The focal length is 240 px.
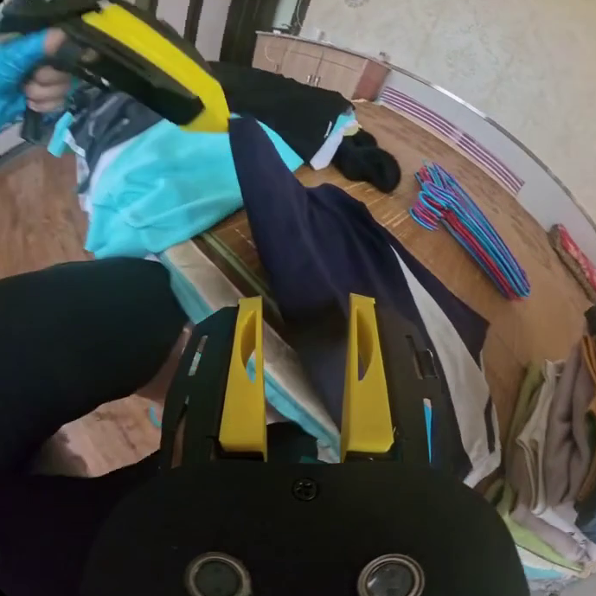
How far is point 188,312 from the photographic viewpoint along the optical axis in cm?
27.7

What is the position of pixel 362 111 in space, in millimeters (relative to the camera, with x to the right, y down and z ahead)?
(400, -1179, 1250)

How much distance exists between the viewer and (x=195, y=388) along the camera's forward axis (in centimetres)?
7.3

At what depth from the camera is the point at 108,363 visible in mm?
194

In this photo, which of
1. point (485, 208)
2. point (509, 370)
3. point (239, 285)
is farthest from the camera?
point (485, 208)

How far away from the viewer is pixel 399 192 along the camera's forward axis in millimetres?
585

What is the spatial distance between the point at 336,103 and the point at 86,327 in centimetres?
69.5

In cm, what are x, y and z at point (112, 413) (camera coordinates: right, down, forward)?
(-70.7, 43.2, 70.6)

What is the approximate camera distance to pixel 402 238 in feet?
1.497

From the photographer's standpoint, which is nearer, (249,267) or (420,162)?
(249,267)

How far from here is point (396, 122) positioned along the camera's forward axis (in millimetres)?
1340

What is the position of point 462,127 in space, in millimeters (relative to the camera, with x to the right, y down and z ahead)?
(1299, -1363, 1395)

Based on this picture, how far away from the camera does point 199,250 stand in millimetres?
293

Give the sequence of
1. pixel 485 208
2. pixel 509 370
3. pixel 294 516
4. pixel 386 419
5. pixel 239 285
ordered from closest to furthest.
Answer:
1. pixel 294 516
2. pixel 386 419
3. pixel 239 285
4. pixel 509 370
5. pixel 485 208

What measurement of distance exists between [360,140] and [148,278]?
0.654 metres

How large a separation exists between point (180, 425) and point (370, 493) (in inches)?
2.19

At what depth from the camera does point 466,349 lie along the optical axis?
1.033 ft

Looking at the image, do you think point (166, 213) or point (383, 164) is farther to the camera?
point (383, 164)

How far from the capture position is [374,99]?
164.9cm

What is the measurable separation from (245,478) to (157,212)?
0.345 metres

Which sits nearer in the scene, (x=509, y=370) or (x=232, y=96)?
(x=509, y=370)

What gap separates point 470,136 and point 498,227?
129.0cm

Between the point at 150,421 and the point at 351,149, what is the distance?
1083 mm
